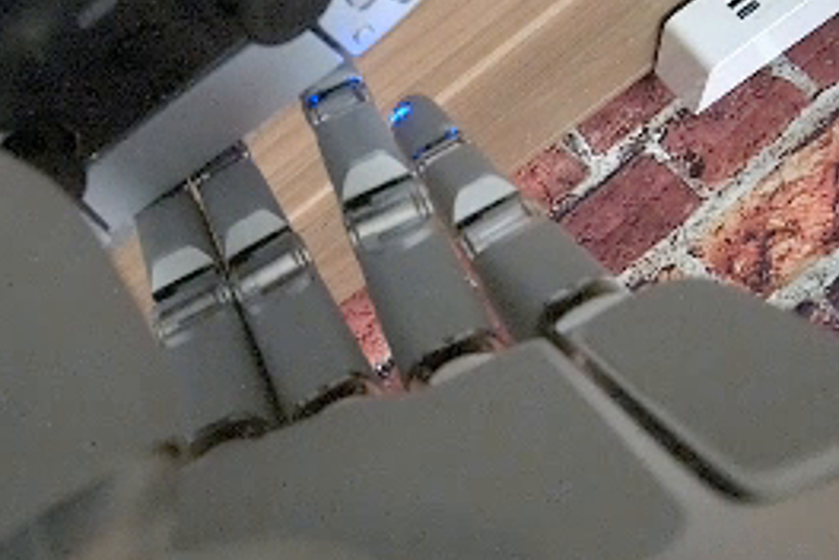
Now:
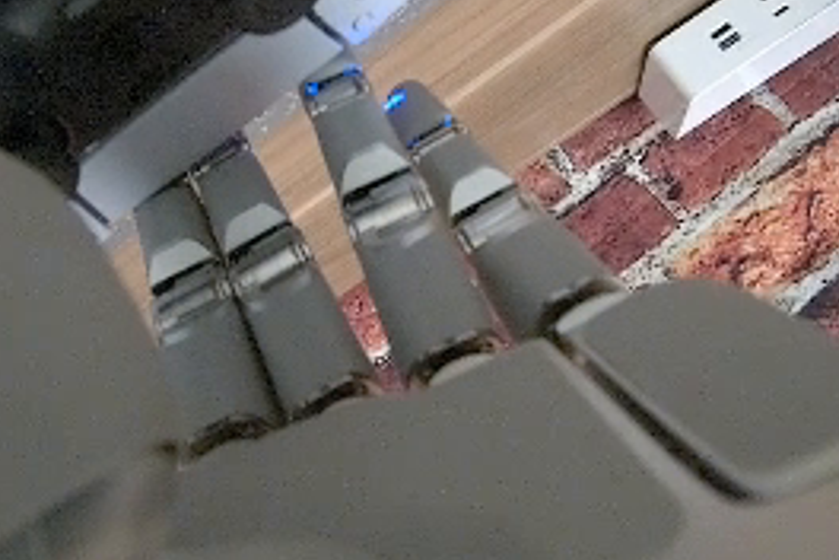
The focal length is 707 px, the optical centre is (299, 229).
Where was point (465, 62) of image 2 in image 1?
[474, 39]
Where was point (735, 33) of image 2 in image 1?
[753, 1]
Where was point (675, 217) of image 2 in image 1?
[698, 195]
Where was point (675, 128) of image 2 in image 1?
[694, 104]
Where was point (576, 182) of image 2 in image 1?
[596, 164]
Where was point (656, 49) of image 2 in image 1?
[672, 21]
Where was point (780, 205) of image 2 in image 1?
[806, 176]
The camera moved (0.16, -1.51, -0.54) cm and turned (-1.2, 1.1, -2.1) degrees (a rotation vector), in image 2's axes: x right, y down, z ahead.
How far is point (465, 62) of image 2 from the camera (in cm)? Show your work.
In image 1: (474, 39)
Lens distortion: small, but non-square pixels can throw off triangulation
Depth ≈ 38.7 cm
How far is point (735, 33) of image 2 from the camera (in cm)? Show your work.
In image 1: (753, 1)
Lens distortion: small, but non-square pixels can throw off triangulation
Depth ≈ 46.8 cm
